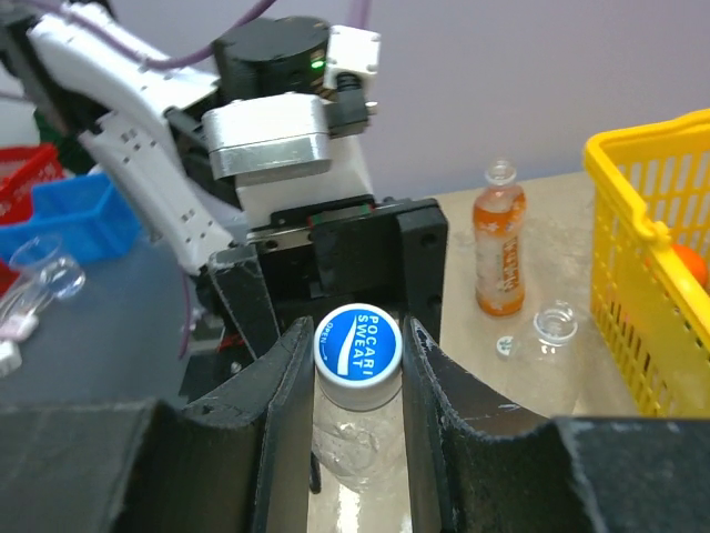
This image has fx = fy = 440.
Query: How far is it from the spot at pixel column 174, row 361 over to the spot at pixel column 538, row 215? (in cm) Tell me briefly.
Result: My estimate is 61.0 cm.
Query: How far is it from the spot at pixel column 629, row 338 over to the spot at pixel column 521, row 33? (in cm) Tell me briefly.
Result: My estimate is 46.8 cm.
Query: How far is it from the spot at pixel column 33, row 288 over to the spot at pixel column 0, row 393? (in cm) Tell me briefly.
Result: My estimate is 23.1 cm.
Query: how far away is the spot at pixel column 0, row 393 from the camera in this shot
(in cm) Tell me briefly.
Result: Maybe 66.3 cm.
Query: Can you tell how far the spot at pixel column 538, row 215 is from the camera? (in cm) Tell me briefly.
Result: Roughly 70.9 cm from the viewpoint.
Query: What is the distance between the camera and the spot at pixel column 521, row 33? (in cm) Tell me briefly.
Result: Maybe 63.9 cm.
